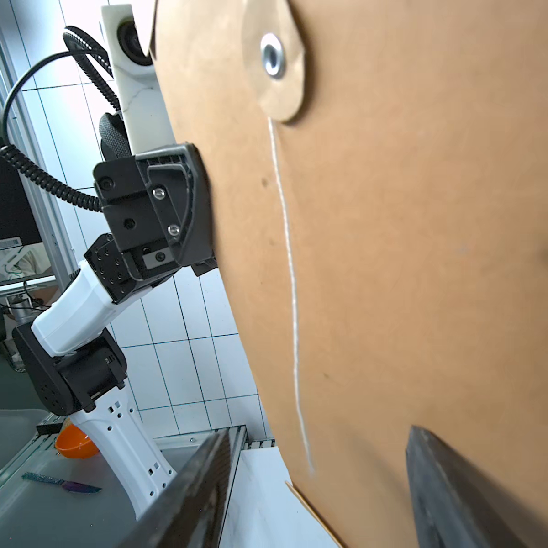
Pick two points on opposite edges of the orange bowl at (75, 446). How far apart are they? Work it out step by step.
Actual size: about 9.0 cm
Opposite edges: (61, 432), (87, 458)
Size in pixels = sqrt((87 - 61)^2 + (458 - 432)^2) = 37 px
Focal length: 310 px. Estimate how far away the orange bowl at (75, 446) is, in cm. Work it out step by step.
Distance = focal length * actual size / size in pixels = 310 * 9.0 / 37 = 75.4 cm
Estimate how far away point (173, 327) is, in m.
0.712
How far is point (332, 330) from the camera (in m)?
0.106
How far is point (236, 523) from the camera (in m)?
0.589
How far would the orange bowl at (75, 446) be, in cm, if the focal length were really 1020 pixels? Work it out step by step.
Distance = focal length * actual size / size in pixels = 1020 * 9.0 / 37 = 248.1 cm
